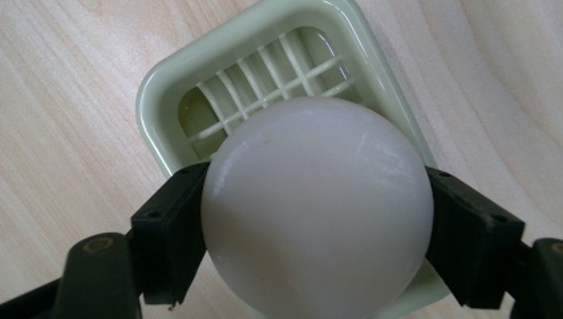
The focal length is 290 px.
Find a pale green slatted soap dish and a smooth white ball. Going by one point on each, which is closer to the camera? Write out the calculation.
Pale green slatted soap dish: at (296, 49), depth: about 10.7 cm
Smooth white ball: at (318, 208), depth: about 7.2 cm
Compare the depths: 7.2 < 10.7
Closer to the camera: smooth white ball
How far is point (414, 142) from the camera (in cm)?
9.8
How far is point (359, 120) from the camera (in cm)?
7.2
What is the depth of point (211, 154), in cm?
12.1
